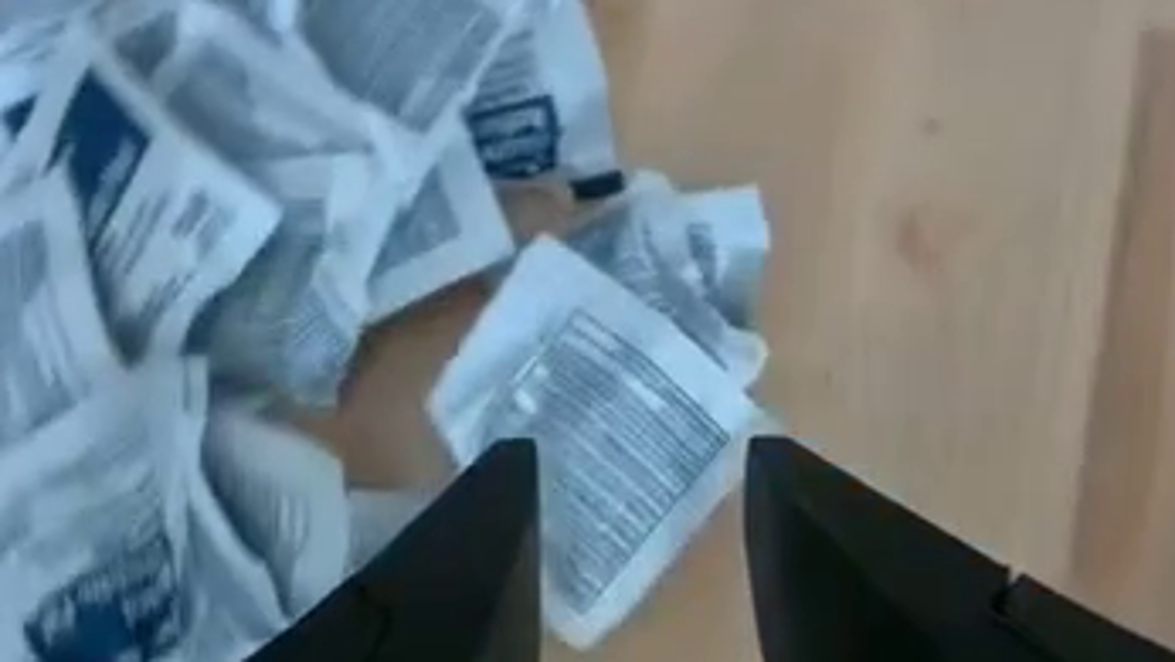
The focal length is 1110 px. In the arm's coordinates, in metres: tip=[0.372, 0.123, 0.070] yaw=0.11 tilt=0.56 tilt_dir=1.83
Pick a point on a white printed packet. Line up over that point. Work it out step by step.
White printed packet: at (579, 371)
Going straight down, the gripper lands at: (670, 514)
Offset right in the picture: about -0.015 m
Offset up in the picture: about 0.022 m
Picture right, in the arm's axes = (cos(yaw), sin(yaw)) = (cos(0.11), sin(0.11)) = (0.994, 0.110)
Picture up, in the arm's axes = (-sin(yaw), cos(yaw)) = (-0.110, 0.994)
Move = offset right * picture right + offset up * picture up = -0.015 * (0.994, 0.110) + 0.022 * (-0.110, 0.994) = (-0.017, 0.020) m
Target = tip + move = (0.372, 0.123) + (-0.017, 0.020) = (0.355, 0.143) m
Length of the move = sqrt((-0.017)^2 + 0.020^2) = 0.026 m
Lined up before the move (within 0.02 m)? 0.026 >= 0.02, so no
